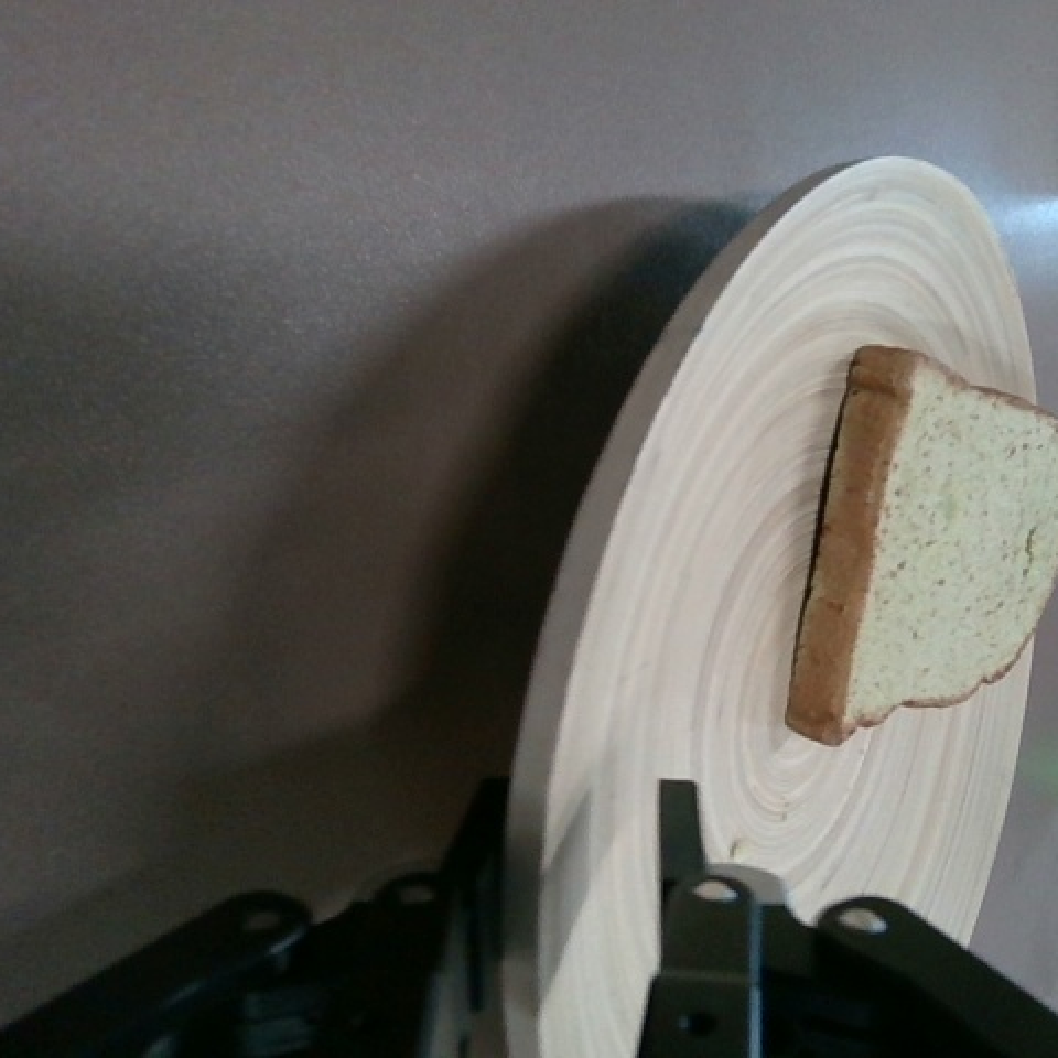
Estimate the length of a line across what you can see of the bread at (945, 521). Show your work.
True span ≈ 10.1 cm
Edges: (909, 704), (973, 386)
Span in the image = √((973 − 909)² + (704 − 386)²) = 324 px
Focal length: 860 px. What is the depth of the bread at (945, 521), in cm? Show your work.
Depth = focal length × true span ÷ span in the image = 860 × 10.1 ÷ 324 = 26.8 cm
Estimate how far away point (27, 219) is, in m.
0.12
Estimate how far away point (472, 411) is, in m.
0.18
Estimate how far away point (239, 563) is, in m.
0.14
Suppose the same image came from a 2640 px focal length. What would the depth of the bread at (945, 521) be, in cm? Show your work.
Depth = focal length × true span ÷ span in the image = 2640 × 10.1 ÷ 324 = 82.3 cm
